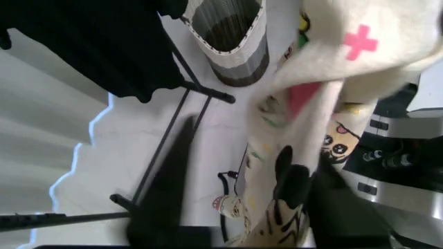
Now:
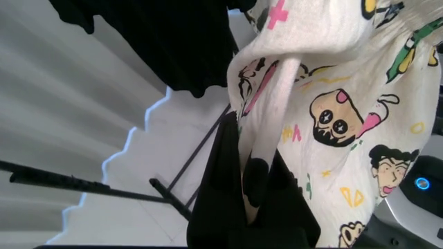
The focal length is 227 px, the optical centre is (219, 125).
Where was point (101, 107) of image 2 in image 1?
[36, 130]
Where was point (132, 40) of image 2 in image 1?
[60, 53]
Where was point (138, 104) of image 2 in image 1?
[79, 118]
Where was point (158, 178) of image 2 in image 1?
[120, 193]
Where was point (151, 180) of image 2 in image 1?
[112, 197]
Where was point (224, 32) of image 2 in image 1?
[160, 35]
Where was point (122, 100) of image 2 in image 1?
[60, 118]
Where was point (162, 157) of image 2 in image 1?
[118, 169]
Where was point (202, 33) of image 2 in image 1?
[138, 38]
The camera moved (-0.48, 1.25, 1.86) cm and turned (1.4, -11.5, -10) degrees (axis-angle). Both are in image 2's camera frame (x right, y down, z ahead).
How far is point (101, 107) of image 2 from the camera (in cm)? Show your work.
Same point in image 1: (36, 130)
Lens distortion: small
Corrected for the turn = (36, 130) rotated by (-1.4, 11.5, 10) degrees = (103, 110)
Parallax in y = 110 - 107 = 3 px, too small to triangulate
Depth by eye ≈ 120.4 cm
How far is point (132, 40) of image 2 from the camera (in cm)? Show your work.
Same point in image 1: (60, 53)
Lens distortion: small
Corrected for the turn = (60, 53) rotated by (-1.4, 11.5, 10) degrees = (133, 46)
Parallax in y = 46 - 40 = 6 px, too small to triangulate
Depth by eye ≈ 72.8 cm
